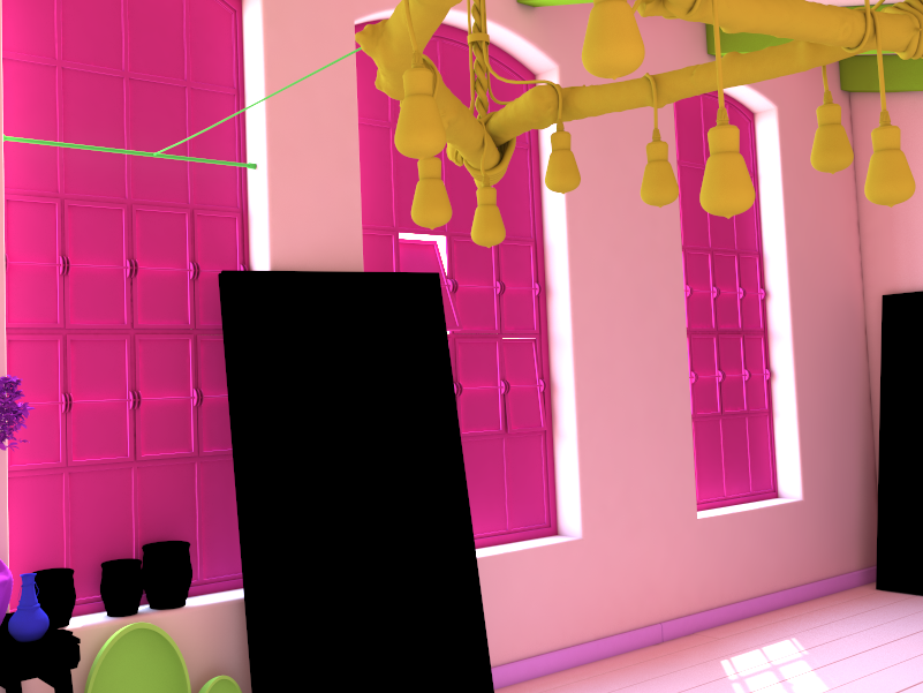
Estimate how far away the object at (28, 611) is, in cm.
352.6
